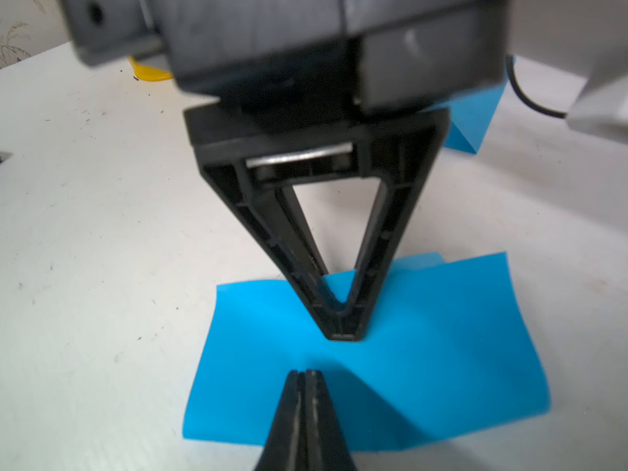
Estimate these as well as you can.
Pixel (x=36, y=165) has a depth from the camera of 8 in.
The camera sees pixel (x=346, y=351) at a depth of 4 in.
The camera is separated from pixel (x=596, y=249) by 5 in.
